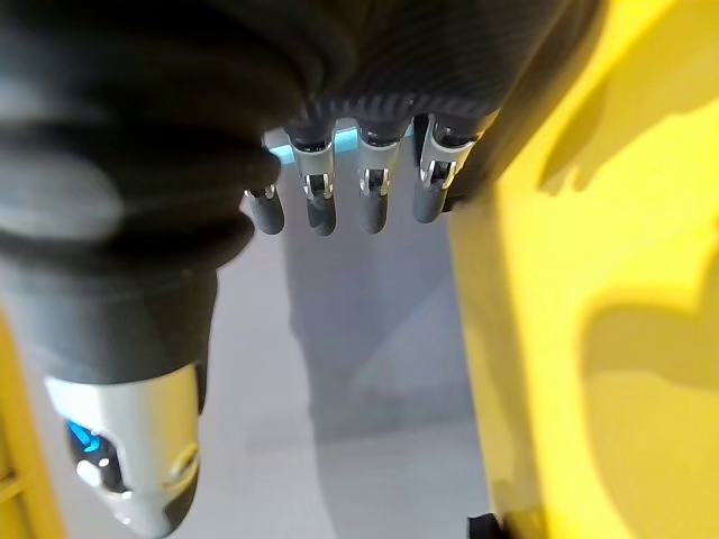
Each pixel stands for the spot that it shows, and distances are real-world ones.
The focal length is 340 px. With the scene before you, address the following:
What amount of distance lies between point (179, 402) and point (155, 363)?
0.70 inches

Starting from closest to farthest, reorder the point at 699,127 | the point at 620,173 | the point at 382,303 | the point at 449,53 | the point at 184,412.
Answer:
the point at 449,53 < the point at 184,412 < the point at 699,127 < the point at 620,173 < the point at 382,303

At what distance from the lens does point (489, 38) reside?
2.61 inches

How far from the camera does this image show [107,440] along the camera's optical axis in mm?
89

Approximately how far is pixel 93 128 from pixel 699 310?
217mm

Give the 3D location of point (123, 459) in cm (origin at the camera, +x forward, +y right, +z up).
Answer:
(9.1, -6.1, -4.8)

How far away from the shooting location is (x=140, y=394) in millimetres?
81

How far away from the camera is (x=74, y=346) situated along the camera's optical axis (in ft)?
0.23

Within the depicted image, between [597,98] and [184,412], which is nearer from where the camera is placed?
[184,412]

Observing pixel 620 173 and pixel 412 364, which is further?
pixel 412 364

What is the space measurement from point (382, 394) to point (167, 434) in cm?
63.2

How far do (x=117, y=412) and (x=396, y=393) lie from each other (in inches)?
25.46

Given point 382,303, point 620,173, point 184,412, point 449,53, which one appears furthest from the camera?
point 382,303

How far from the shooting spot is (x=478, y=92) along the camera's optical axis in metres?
0.08

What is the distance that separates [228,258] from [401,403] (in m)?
0.66

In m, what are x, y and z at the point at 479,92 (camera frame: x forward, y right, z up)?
(0.079, 0.030, 0.044)

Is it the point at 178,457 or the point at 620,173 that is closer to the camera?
the point at 178,457

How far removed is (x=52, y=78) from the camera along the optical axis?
0.04m

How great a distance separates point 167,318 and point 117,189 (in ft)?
0.11

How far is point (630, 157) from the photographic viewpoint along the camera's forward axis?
175 mm

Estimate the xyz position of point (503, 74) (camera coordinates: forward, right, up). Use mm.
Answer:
(79, 36, 49)

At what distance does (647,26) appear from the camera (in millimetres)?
152

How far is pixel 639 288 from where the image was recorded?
181 millimetres
